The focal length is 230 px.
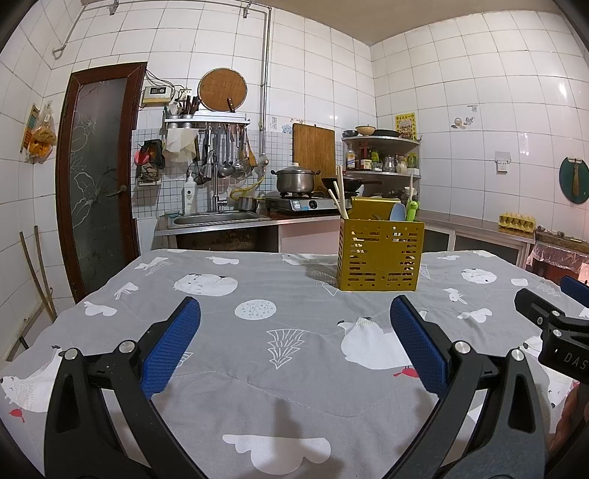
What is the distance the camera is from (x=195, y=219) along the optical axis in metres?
1.23

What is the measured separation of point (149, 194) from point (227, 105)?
32.56 inches

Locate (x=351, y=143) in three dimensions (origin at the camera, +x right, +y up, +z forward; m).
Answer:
(0.537, 0.903, 2.021)

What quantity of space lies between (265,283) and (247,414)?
11.13 inches

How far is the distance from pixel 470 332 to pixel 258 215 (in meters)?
1.20

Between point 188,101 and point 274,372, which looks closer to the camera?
point 274,372

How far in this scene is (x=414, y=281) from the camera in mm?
392

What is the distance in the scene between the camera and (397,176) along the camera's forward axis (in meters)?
2.04

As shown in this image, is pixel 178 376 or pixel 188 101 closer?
pixel 178 376

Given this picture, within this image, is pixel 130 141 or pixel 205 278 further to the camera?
pixel 130 141

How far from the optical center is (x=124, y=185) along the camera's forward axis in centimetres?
119.8

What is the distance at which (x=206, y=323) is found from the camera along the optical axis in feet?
0.94

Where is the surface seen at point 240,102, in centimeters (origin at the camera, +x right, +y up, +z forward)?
(-39.7, 99.9, 145.8)

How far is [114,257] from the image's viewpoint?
49.57 inches

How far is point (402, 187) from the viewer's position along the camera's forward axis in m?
2.04

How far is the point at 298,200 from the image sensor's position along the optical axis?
1320 mm

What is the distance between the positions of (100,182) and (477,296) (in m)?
1.88

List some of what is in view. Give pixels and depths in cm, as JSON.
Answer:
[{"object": "tabletop", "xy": [257, 355], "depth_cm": 23.5}, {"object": "cloth-covered counter", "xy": [287, 355], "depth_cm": 23.7}, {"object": "perforated yellow metal utensil holder", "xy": [380, 254], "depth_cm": 38.8}, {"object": "pot", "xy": [296, 179], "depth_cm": 140.9}, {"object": "frog-topped utensil", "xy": [412, 210], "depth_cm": 42.0}]
